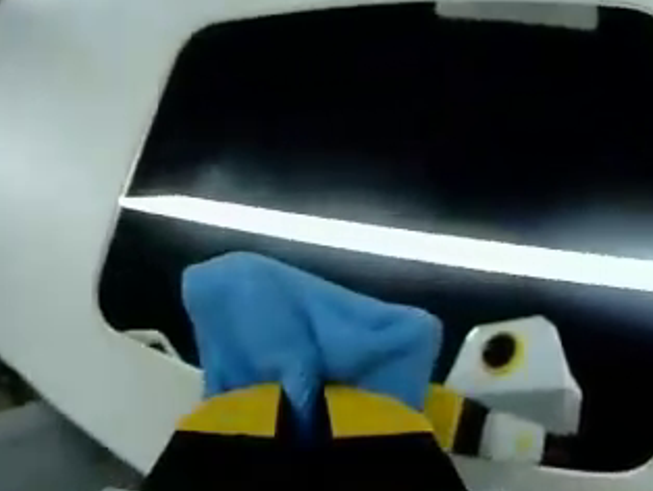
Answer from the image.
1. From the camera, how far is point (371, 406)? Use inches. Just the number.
3.8
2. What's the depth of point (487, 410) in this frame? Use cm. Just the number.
11.5
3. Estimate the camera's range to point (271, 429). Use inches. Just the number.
3.2
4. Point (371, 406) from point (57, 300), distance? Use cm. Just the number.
18.6
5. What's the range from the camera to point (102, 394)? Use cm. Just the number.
17.5
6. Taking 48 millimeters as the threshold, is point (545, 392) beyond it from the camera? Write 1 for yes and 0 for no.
1
